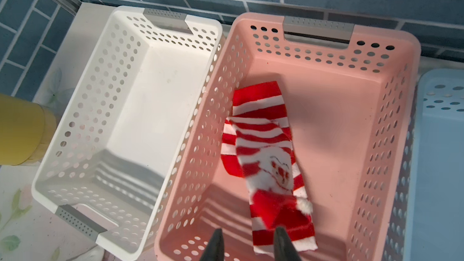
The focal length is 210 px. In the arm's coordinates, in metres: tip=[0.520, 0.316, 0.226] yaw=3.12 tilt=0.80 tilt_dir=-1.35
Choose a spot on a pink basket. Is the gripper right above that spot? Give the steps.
Pink basket: pixel (409, 84)
Where the gripper would land: (278, 207)
Gap right in the image ≈ 0.142 m
Gap up in the image ≈ 0.114 m
Image right, in the arm's axes = (cos(yaw), sin(yaw)) = (cos(3.12), sin(3.12)) = (-1.000, 0.022)
Image up, in the arm's axes = (-sin(yaw), cos(yaw)) = (-0.022, -1.000)
Move = gap right × image right + gap up × image up = 0.142 × (-1.000, 0.022) + 0.114 × (-0.022, -1.000) = (-0.145, -0.111) m
Target = tip + move = (0.520, 0.316) + (-0.145, -0.111) = (0.375, 0.205) m
Length of the move = √((-0.145)² + (-0.111)²) = 0.183 m
Lined up (within 0.02 m)? 0.183 ≥ 0.02, so no
